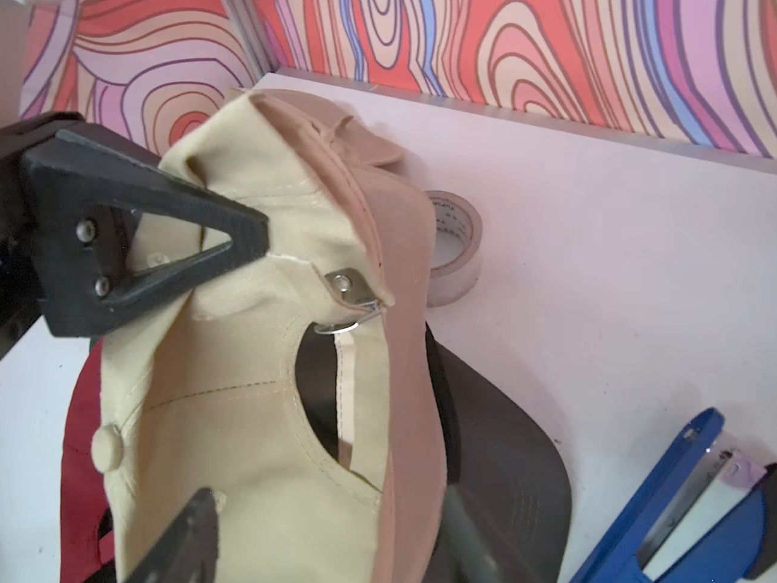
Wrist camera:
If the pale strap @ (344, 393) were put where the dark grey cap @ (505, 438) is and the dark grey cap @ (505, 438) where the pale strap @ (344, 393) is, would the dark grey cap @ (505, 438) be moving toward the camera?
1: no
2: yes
2
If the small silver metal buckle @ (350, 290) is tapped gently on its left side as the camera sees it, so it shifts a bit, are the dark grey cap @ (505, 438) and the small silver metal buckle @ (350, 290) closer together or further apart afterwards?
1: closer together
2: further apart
1
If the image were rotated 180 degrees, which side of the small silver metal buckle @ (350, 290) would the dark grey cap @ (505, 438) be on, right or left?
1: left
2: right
1
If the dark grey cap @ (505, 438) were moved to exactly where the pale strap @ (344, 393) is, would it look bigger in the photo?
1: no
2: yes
2
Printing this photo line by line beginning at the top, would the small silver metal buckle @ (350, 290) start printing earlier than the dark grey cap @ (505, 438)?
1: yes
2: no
1
